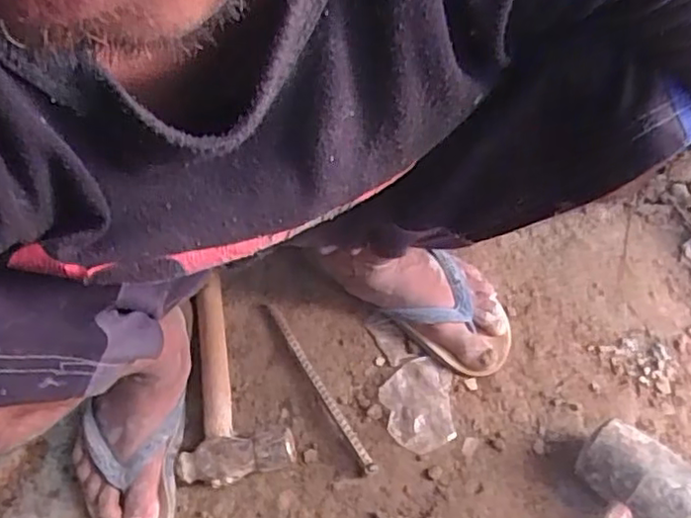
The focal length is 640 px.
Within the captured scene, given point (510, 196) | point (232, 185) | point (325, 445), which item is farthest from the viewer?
point (325, 445)

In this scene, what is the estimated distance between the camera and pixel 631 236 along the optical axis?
0.80 meters

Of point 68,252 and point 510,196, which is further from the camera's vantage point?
point 510,196

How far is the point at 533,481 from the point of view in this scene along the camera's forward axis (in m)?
0.61

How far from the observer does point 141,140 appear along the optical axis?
10.61 inches

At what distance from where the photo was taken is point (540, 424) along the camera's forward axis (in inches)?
25.62

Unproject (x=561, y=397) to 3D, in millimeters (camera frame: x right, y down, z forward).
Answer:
(222, 143, 667)

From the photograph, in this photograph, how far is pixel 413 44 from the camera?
0.25m

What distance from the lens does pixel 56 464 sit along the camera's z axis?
2.112ft

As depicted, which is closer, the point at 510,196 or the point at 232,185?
the point at 232,185

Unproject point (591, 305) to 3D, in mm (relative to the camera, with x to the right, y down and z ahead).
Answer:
(275, 53, 725)

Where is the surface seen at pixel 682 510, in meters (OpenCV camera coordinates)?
(0.275, 0.205, 0.530)

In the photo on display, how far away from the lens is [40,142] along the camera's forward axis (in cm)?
21.5

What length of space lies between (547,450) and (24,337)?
0.51 meters

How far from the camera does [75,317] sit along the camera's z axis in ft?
1.05

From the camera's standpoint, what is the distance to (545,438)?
64.3 centimetres

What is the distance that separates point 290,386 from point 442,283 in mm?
194

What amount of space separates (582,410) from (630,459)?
0.10 m

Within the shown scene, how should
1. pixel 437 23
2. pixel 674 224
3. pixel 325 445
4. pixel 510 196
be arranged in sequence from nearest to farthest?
pixel 437 23 → pixel 510 196 → pixel 325 445 → pixel 674 224

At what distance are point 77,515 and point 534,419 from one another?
45.7 cm

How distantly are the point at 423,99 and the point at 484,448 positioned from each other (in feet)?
1.49
